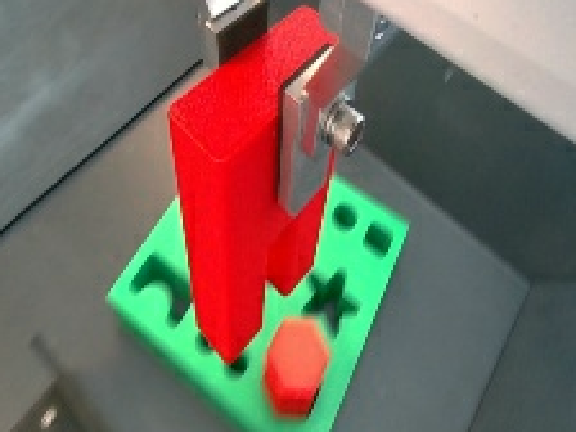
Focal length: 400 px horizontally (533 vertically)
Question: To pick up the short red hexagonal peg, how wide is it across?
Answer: 4.7 centimetres

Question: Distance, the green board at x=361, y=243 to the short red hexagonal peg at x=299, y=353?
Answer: 14.7 centimetres

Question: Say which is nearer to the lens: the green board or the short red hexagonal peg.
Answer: the short red hexagonal peg

